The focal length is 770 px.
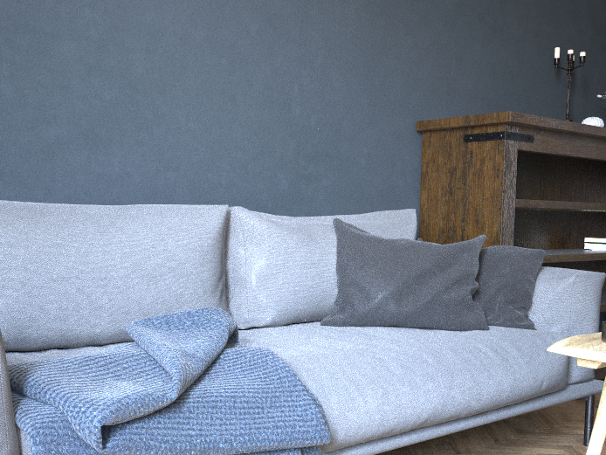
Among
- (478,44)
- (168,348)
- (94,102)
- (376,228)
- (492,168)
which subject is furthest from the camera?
(478,44)

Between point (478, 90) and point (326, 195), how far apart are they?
3.57ft

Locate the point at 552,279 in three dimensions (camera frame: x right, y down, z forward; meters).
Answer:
(0.83, 0.18, 2.61)

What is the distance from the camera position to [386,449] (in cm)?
185

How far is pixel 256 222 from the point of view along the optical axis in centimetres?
235

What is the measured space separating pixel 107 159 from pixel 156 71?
0.34m

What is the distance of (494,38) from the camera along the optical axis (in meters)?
3.73

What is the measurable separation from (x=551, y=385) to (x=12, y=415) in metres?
1.62

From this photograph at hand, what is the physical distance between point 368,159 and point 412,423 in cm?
149

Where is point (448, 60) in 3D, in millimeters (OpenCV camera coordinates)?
(635, -728, 3496)

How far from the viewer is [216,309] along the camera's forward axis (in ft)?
6.09

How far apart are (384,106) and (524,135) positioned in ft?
1.85

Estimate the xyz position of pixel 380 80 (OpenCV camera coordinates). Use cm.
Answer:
(31, -59, 320)

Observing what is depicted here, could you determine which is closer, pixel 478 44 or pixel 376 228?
pixel 376 228

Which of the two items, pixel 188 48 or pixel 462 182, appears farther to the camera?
pixel 462 182

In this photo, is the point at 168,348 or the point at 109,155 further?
the point at 109,155

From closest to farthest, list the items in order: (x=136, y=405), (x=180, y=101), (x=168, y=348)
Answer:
1. (x=136, y=405)
2. (x=168, y=348)
3. (x=180, y=101)

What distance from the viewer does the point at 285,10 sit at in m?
2.85

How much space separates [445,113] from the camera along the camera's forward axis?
11.5 feet

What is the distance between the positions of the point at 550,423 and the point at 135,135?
72.5 inches

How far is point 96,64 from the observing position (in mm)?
2344

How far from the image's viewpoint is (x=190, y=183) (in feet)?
8.47

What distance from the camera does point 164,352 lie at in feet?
5.06
